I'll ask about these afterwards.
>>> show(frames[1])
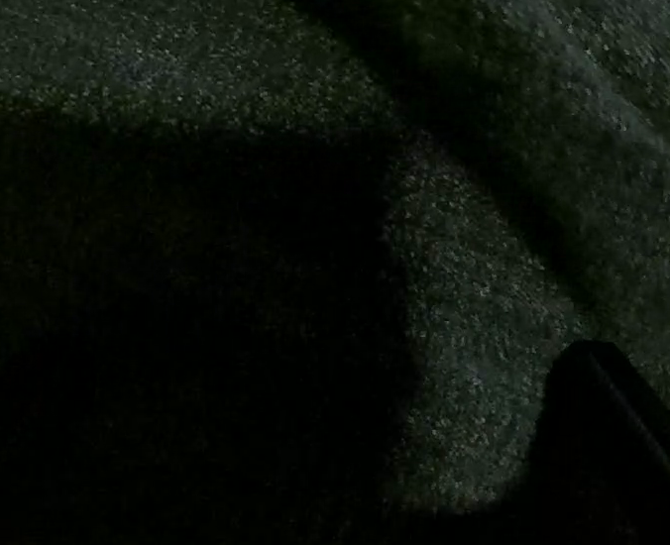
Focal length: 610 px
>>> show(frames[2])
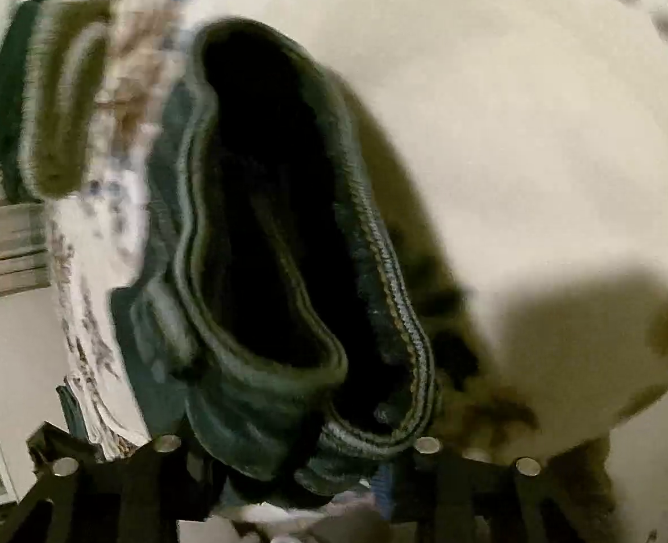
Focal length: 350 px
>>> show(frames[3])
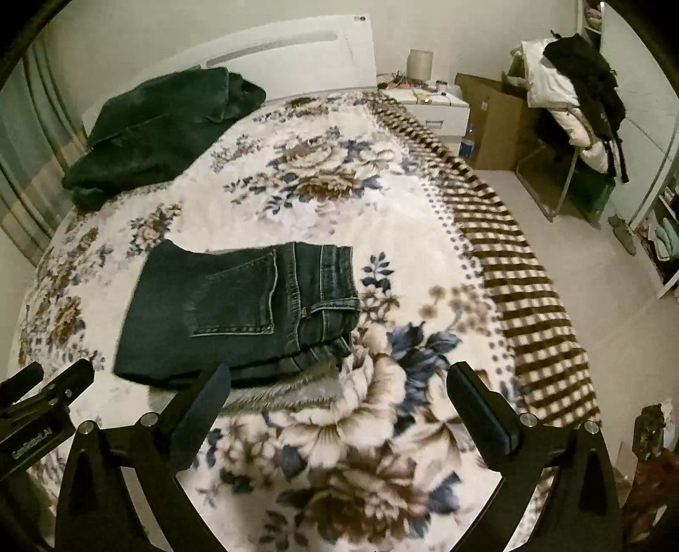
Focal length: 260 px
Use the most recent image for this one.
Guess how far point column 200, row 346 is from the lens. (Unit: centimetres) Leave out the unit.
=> 25.6
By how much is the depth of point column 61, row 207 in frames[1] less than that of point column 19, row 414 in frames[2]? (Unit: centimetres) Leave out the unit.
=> 92.2
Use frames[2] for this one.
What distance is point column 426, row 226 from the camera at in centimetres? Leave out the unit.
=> 14.9
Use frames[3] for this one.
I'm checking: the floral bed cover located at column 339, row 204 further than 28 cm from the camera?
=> Yes
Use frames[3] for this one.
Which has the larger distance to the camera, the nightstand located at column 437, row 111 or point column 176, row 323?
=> nightstand located at column 437, row 111
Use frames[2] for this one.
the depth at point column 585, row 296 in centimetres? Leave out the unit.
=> 11.1
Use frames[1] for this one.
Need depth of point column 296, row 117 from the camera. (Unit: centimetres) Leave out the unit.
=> 12.6
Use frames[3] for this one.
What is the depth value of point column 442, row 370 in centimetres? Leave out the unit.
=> 34.6
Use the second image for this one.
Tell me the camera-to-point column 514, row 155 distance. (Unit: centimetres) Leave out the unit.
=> 11.9
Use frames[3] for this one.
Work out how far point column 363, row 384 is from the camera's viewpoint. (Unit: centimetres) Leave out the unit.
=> 34.9
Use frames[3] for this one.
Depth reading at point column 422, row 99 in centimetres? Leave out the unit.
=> 107.0
